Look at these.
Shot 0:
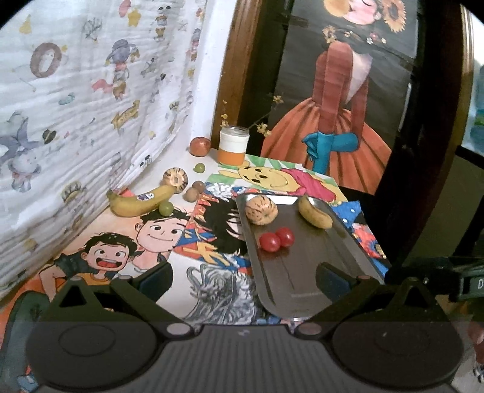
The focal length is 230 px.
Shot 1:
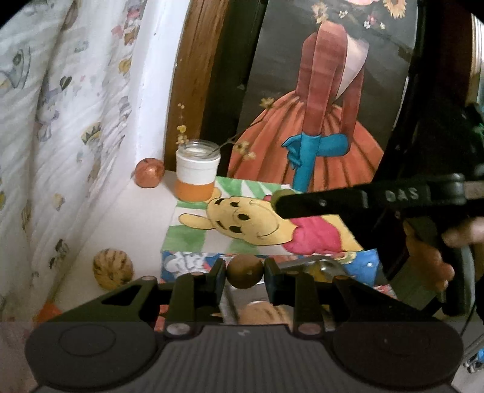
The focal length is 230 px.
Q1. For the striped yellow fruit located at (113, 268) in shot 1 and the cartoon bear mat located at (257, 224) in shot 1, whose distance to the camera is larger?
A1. cartoon bear mat

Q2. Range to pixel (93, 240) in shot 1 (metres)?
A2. 0.282

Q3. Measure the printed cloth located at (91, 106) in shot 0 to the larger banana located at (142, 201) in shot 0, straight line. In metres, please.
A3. 0.175

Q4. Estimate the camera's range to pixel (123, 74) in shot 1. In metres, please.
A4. 0.241

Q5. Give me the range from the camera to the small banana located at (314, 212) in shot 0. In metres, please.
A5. 0.415

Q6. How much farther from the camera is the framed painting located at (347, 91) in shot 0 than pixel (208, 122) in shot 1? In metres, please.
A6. 0.104

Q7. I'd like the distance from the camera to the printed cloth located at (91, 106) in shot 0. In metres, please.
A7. 0.196

